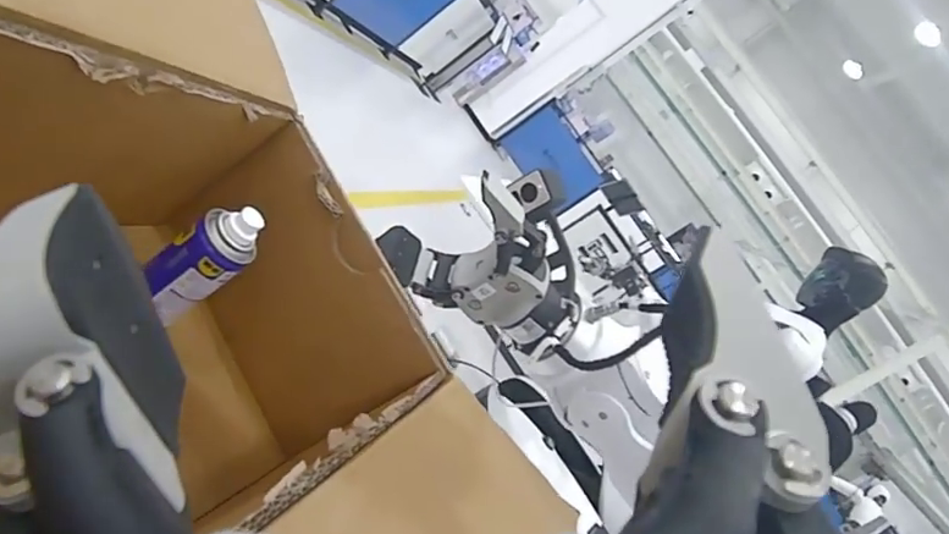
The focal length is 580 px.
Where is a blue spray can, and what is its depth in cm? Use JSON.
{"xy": [207, 257], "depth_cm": 35.8}
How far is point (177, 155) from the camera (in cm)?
39.8
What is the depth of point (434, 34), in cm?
546.5
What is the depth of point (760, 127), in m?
6.974
